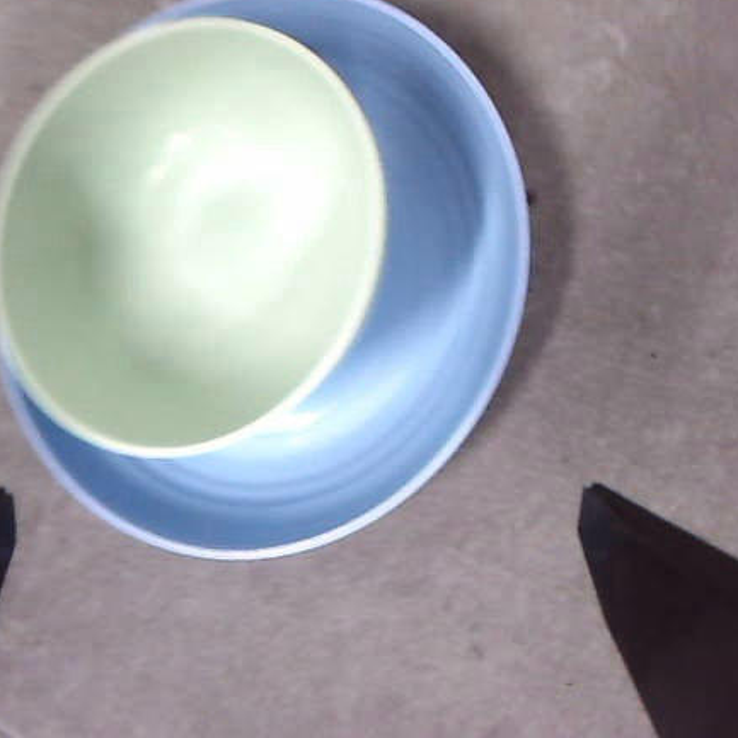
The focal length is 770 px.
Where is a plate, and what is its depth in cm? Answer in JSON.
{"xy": [334, 464], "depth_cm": 26.8}
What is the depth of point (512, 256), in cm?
23.5
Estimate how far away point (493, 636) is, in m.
0.25
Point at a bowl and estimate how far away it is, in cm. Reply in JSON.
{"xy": [183, 256], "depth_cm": 30.0}
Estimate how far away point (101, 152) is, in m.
0.28
